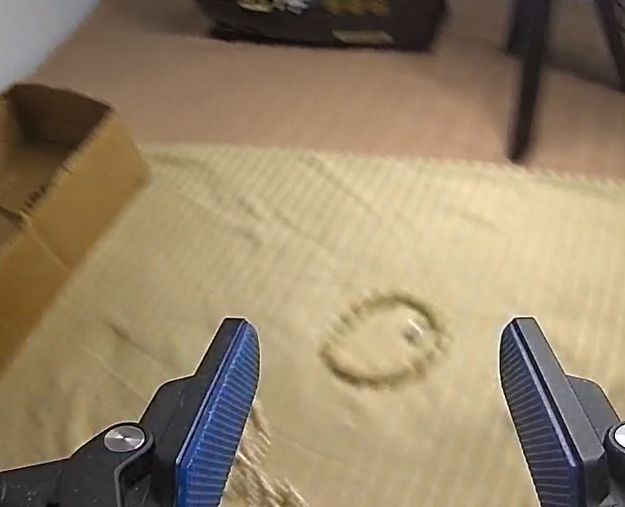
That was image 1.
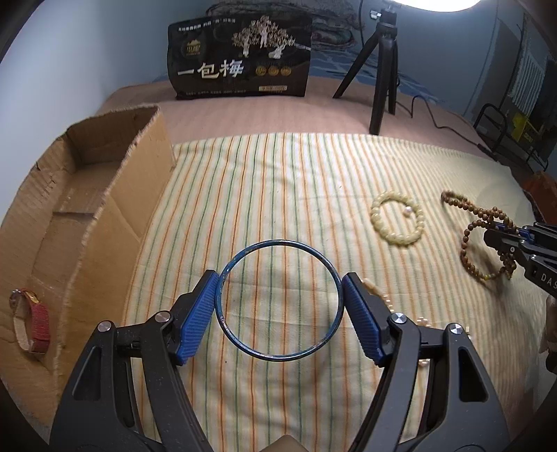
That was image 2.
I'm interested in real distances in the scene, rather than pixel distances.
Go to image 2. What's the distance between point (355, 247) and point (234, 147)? ~0.154 meters
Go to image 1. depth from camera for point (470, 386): About 0.255 meters from the camera.
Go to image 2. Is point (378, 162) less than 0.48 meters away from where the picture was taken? Yes.
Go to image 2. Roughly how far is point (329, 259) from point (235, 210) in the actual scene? About 0.080 meters, straight-line.
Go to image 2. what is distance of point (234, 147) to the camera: I'd estimate 0.213 meters.
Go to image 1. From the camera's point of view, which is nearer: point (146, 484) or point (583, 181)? Point (146, 484) is closer.
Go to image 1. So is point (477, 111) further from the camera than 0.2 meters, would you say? Yes.
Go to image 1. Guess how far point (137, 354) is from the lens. Its depth is about 0.309 meters.
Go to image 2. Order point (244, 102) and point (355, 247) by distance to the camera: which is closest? The nearer one is point (355, 247).
